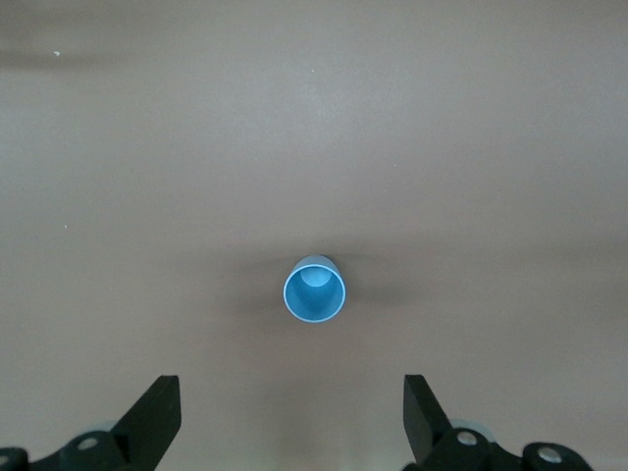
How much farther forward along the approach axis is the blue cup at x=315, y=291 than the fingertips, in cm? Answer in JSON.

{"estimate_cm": 40.9}

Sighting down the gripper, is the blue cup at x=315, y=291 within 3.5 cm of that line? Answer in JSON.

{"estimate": false}

